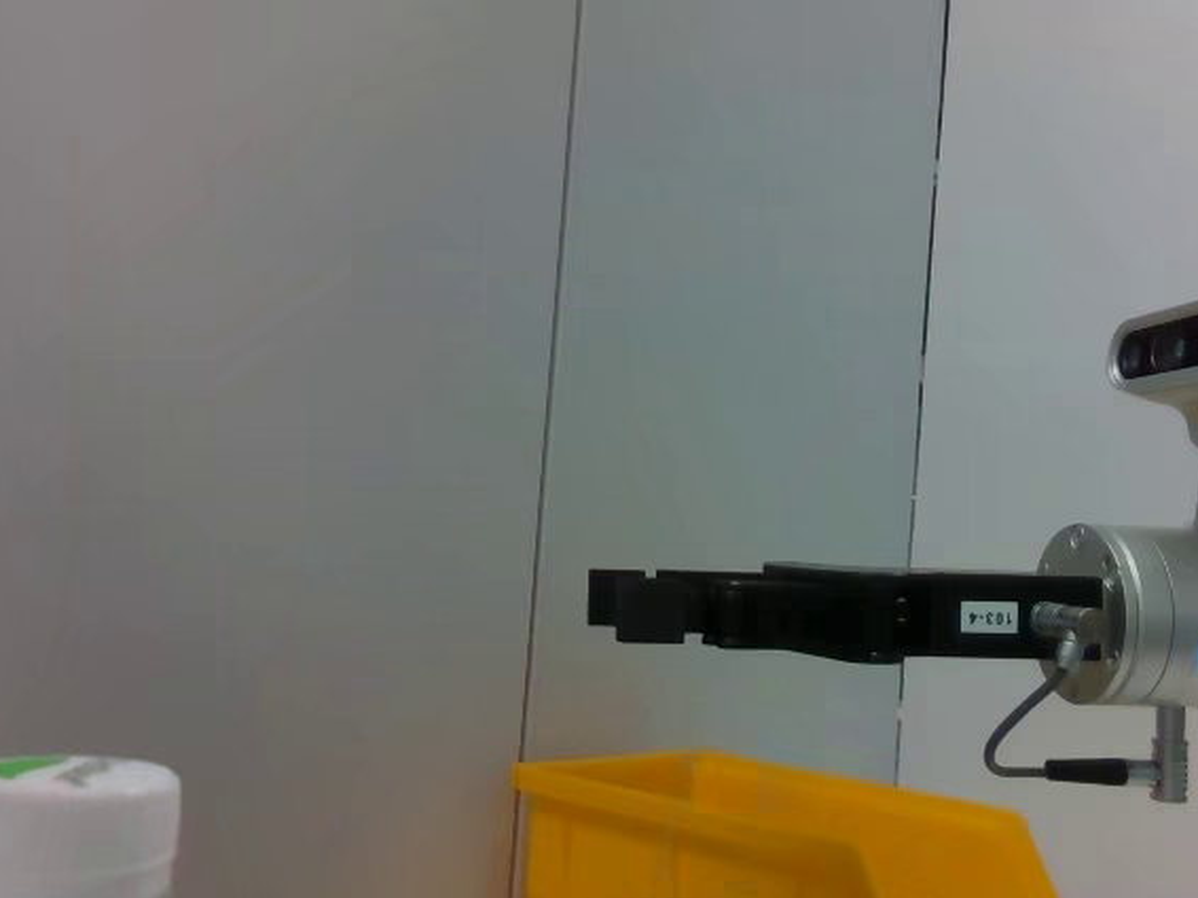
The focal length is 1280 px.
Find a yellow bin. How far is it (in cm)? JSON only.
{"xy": [926, 894], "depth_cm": 60.1}
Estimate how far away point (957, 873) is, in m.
0.592
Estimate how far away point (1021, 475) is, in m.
0.910
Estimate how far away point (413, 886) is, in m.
0.583
